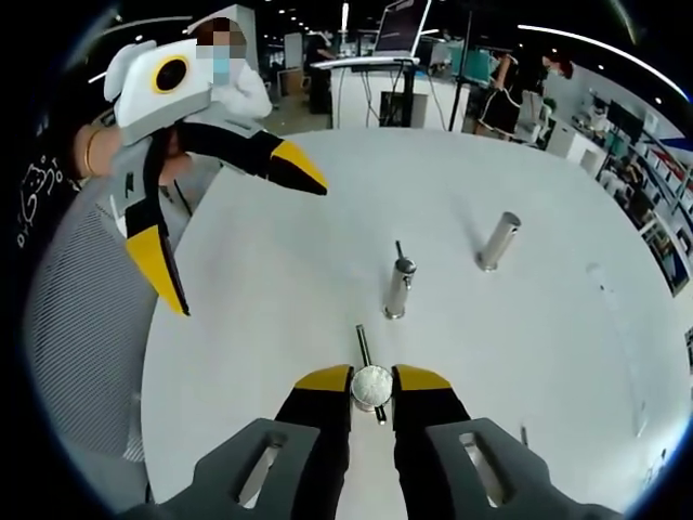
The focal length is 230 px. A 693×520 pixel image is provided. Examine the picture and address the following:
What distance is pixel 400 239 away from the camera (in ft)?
0.787

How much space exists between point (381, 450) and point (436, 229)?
0.226m

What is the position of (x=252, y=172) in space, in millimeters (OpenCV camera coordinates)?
(-79, -68, 146)

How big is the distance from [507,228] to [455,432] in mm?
181

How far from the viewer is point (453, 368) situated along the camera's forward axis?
0.157 m

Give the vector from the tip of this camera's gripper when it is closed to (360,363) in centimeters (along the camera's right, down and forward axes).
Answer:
(-0.4, 1.2, 3.6)

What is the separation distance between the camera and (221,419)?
0.407 ft

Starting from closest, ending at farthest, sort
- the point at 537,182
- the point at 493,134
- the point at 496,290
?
the point at 496,290, the point at 537,182, the point at 493,134

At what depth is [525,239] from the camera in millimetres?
247

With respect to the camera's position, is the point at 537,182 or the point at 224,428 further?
the point at 537,182

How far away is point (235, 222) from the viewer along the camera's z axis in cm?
25.9

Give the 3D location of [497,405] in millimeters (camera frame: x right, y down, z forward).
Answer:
(109, 112, 133)

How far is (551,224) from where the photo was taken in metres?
0.271

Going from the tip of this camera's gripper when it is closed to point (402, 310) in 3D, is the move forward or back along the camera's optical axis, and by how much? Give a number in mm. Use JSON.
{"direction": "forward", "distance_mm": 52}

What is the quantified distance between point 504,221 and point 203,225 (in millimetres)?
355

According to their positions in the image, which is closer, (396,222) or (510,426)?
(510,426)

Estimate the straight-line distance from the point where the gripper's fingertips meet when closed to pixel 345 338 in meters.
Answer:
0.051

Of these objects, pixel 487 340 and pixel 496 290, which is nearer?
pixel 487 340

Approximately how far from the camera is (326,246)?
0.233 metres

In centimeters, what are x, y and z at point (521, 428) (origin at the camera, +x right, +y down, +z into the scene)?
(13.2, 13.4, 11.6)

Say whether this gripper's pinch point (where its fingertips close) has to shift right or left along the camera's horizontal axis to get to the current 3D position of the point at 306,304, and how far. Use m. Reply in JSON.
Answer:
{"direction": "left", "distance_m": 0.050}

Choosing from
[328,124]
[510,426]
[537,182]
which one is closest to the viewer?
[510,426]

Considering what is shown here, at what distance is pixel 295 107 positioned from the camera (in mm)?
3202

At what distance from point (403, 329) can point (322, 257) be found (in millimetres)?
105

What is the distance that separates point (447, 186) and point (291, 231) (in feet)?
0.749

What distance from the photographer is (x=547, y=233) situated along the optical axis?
258mm

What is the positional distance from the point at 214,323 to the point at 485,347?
0.241m
